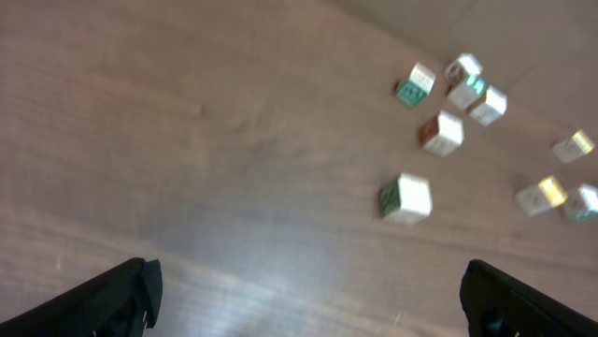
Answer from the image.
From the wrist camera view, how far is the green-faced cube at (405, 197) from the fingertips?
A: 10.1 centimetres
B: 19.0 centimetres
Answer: B
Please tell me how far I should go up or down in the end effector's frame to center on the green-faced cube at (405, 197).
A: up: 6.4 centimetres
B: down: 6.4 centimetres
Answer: B
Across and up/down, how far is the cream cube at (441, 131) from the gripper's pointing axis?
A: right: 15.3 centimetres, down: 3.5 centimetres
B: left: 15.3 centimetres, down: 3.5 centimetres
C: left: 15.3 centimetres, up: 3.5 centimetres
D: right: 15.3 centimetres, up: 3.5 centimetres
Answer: A
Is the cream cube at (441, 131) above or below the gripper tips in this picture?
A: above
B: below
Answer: A
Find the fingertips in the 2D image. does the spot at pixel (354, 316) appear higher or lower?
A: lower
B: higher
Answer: A
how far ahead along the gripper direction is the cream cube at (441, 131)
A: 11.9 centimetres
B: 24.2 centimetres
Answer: B
